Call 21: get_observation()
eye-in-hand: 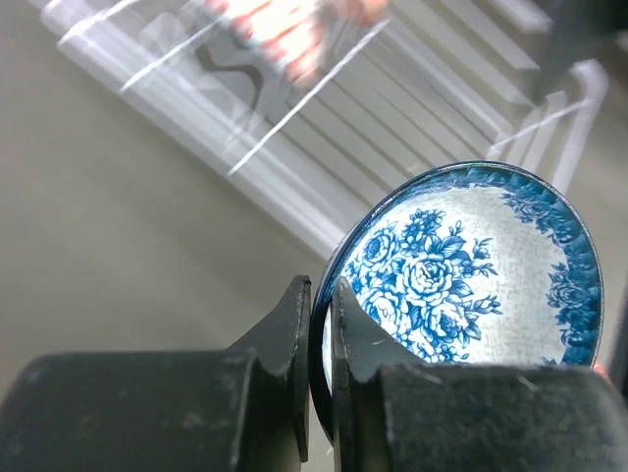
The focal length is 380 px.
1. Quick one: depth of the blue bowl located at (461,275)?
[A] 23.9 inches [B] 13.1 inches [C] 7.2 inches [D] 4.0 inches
[C] 7.2 inches
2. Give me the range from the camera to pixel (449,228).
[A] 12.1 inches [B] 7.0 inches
[B] 7.0 inches
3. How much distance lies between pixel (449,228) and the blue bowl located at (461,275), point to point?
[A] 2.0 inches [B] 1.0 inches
[B] 1.0 inches
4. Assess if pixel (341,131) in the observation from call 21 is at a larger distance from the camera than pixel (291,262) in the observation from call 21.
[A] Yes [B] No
[A] Yes
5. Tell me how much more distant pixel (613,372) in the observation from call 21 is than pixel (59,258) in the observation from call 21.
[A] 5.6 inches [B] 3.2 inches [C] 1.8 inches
[A] 5.6 inches
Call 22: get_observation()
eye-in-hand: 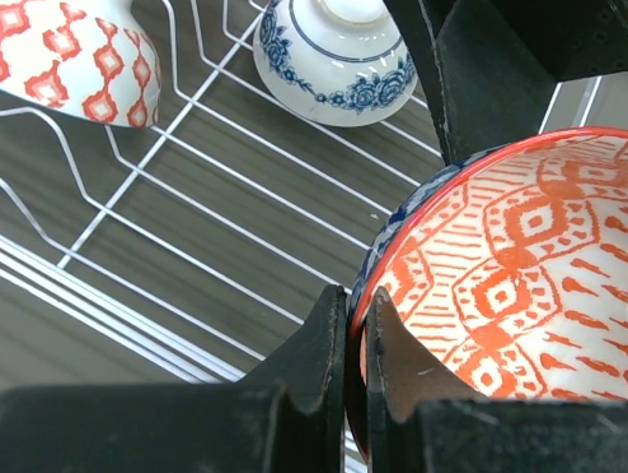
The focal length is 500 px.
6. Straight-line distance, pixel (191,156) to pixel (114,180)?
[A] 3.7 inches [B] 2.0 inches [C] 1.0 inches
[B] 2.0 inches
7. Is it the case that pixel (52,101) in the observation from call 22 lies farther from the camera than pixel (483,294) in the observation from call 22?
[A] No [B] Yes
[B] Yes
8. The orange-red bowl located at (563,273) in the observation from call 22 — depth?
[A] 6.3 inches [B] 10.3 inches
[A] 6.3 inches
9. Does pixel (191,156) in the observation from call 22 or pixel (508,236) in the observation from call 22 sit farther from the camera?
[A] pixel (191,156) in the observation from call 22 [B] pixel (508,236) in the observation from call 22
[A] pixel (191,156) in the observation from call 22
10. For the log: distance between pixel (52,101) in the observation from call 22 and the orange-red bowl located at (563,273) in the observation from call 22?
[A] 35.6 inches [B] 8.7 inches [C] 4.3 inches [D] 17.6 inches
[B] 8.7 inches
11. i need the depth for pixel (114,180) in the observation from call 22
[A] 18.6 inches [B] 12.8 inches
[B] 12.8 inches
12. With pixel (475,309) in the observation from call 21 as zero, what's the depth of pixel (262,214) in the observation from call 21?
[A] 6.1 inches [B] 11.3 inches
[A] 6.1 inches
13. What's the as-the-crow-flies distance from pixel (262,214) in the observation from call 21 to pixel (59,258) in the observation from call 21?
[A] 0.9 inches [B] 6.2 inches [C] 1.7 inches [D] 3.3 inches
[B] 6.2 inches
